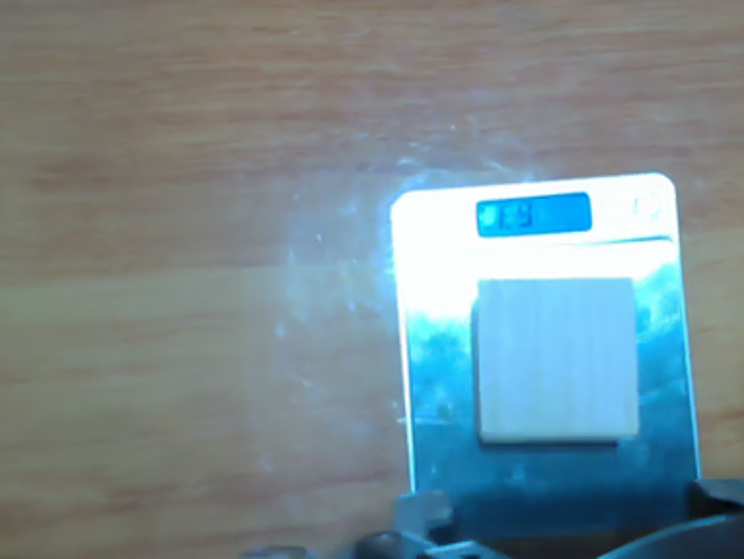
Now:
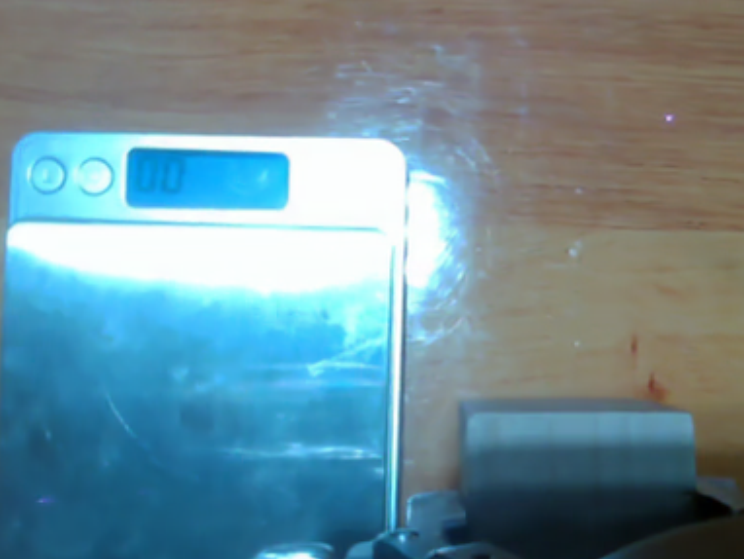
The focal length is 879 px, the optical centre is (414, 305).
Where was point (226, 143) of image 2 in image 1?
[543, 188]
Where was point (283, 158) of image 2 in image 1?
[585, 195]
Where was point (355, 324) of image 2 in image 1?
[657, 307]
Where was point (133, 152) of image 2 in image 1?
[479, 204]
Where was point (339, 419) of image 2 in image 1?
[651, 376]
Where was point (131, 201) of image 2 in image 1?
[481, 238]
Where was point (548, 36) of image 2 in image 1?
out of view
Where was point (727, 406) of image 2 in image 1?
out of view
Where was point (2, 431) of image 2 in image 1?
[413, 408]
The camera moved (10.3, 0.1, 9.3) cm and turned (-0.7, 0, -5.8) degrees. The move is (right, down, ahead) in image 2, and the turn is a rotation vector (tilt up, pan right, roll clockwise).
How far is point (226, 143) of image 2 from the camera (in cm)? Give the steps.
In image 1: (543, 188)
Lens distortion: small
With the camera's turn undone = (543, 188) rotated by (0.7, 0, 5.8) degrees = (555, 191)
Disparity in x = 555 - 226 = 329 px
Pixels from centre = 555 - 414 = 141 px
Depth = (focal length * move right - pixels from centre * move ahead) / disparity = (879 * 10.3 - 141 * 9.3) / 329 = (9053.7 - 1311.3) / 329 = 7742.4 / 329 = 23.5 cm
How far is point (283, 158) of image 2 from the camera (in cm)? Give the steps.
In image 1: (585, 195)
Lens distortion: small
With the camera's turn undone = (585, 195) rotated by (0.7, 0, 5.8) degrees = (596, 202)
Disparity in x = 596 - 283 = 313 px
Pixels from centre = 596 - 414 = 182 px
Depth = (focal length * move right - pixels from centre * move ahead) / disparity = (879 * 10.3 - 182 * 9.3) / 313 = (9053.7 - 1692.6) / 313 = 7361.1 / 313 = 23.5 cm
